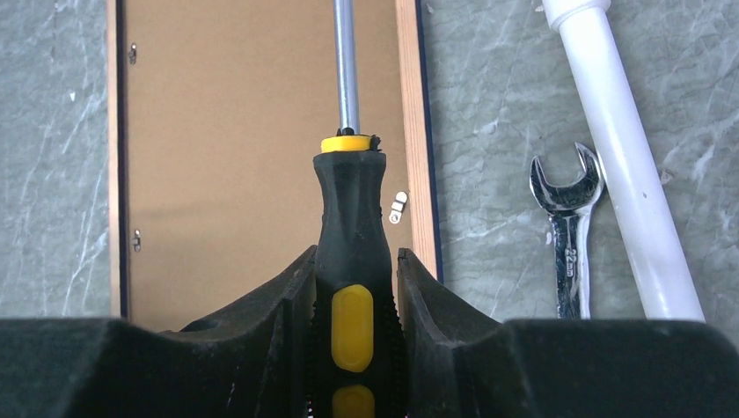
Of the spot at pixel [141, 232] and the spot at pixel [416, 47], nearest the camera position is the spot at pixel [416, 47].
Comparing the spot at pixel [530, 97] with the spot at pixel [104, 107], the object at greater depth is the spot at pixel [104, 107].
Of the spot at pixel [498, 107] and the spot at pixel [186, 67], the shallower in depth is the spot at pixel [498, 107].
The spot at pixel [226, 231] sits 13 inches from the camera.
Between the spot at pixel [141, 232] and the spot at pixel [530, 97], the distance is 15 inches.
